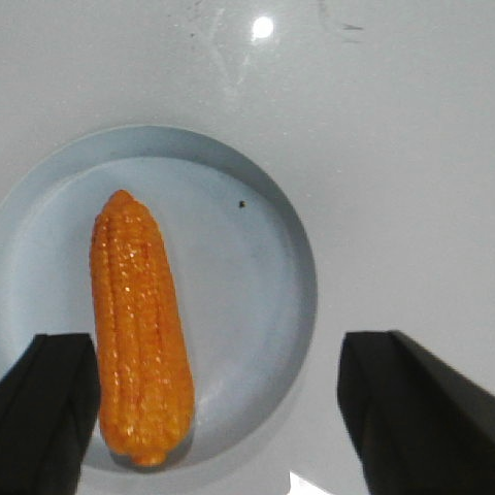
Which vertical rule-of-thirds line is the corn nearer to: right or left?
left
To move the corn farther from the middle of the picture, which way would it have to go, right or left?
left
